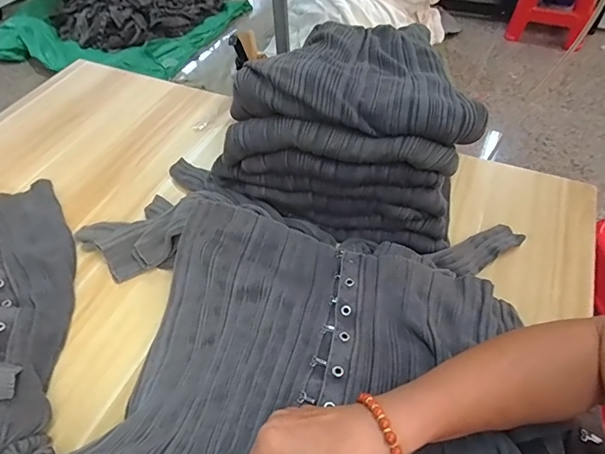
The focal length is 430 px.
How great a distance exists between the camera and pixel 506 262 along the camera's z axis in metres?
0.546

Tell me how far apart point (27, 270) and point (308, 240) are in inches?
14.30

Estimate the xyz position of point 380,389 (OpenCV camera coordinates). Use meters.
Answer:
(0.071, 0.149, 0.397)

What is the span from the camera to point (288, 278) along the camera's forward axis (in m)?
0.487

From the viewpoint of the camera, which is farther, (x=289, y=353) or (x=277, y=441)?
(x=289, y=353)

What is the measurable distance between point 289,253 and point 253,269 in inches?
2.19

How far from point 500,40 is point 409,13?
719mm

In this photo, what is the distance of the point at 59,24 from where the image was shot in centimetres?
236.3

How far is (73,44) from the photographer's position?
88.78 inches

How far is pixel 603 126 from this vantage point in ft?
5.850

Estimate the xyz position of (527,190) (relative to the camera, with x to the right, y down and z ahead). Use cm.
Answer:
(32.9, -5.4, 63.4)

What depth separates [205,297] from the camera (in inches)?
18.96

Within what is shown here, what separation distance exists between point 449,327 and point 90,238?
460 mm

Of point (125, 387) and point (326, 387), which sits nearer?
point (326, 387)

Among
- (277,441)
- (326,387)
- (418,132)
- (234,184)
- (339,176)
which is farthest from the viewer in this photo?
(234,184)

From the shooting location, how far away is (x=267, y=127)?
1.616ft

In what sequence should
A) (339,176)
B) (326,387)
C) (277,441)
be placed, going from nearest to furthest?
(277,441), (326,387), (339,176)

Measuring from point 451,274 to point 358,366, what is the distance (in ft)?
0.568

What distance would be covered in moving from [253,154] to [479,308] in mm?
308

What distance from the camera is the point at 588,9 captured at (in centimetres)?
205.1

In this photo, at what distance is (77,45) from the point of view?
7.350ft

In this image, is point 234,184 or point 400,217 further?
point 234,184

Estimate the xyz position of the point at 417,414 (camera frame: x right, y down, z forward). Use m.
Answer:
(0.081, 0.132, 0.307)
